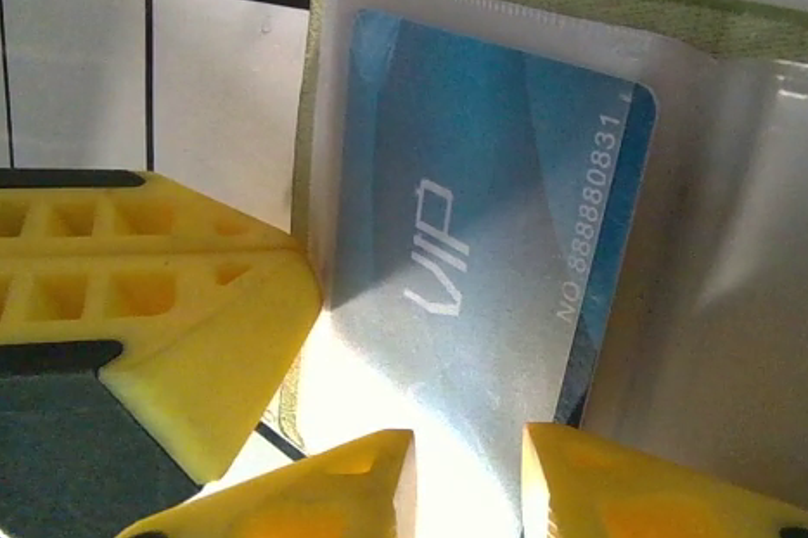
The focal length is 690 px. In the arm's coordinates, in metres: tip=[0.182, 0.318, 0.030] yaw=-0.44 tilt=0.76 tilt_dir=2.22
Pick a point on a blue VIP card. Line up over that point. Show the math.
Blue VIP card: at (471, 203)
Where the gripper would land: (510, 435)
Gap right in the picture ≈ -0.005 m
Gap up in the picture ≈ 0.034 m
Picture right, in the arm's axes = (cos(yaw), sin(yaw)) = (cos(-0.44), sin(-0.44)) = (0.905, -0.426)
Picture up, in the arm's axes = (-sin(yaw), cos(yaw)) = (0.426, 0.905)
Move = gap right × picture right + gap up × picture up = -0.005 × (0.905, -0.426) + 0.034 × (0.426, 0.905) = (0.010, 0.033) m
New position = tip + move = (0.182, 0.318) + (0.010, 0.033) = (0.192, 0.351) m
Length of the move = √(0.010² + 0.033²) = 0.034 m
Already lined up (within 0.02 m)? 0.034 ≥ 0.02, so no
